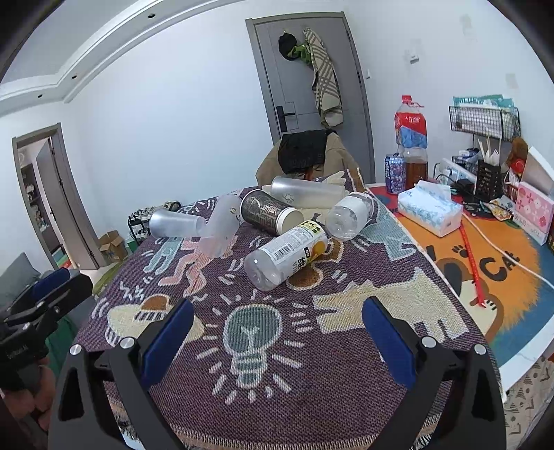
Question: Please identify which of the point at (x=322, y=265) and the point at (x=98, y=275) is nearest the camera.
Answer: point at (x=322, y=265)

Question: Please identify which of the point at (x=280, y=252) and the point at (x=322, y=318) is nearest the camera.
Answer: point at (x=322, y=318)

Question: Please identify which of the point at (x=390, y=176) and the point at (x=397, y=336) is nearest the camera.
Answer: point at (x=397, y=336)

